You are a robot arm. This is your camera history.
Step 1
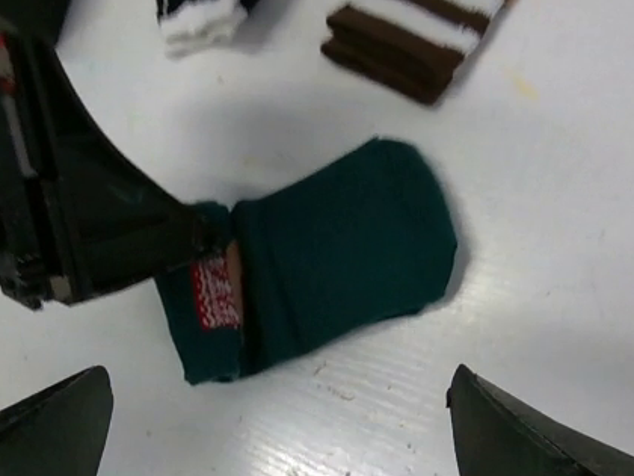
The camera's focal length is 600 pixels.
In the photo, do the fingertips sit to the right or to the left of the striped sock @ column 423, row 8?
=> left
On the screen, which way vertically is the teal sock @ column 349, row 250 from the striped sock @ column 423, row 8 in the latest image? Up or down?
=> down
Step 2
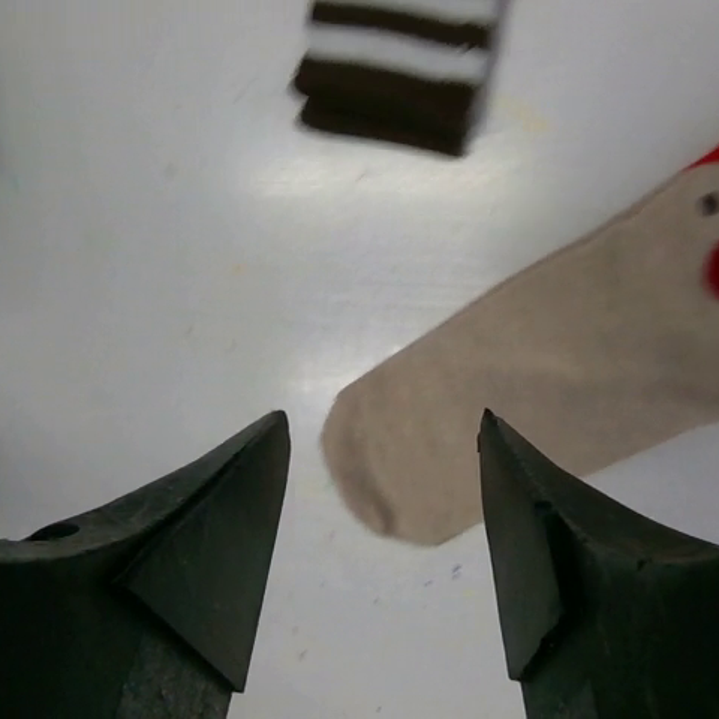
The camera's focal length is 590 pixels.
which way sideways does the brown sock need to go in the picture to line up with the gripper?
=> left
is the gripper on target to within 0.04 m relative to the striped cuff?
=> Yes.
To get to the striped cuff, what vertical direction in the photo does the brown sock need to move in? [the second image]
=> up
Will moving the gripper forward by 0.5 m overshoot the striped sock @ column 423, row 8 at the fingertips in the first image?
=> Yes.
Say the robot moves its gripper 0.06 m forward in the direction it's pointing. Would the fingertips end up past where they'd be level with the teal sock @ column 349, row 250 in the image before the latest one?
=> No.
